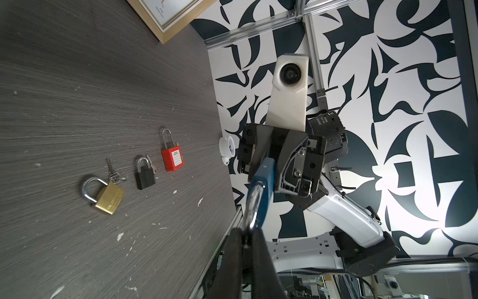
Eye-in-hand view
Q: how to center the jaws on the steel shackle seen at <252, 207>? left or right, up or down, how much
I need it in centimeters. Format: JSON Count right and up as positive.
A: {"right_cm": 0.5, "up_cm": 1.7}
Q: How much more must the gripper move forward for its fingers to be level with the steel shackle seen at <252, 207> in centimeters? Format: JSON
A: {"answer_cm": 0.6}
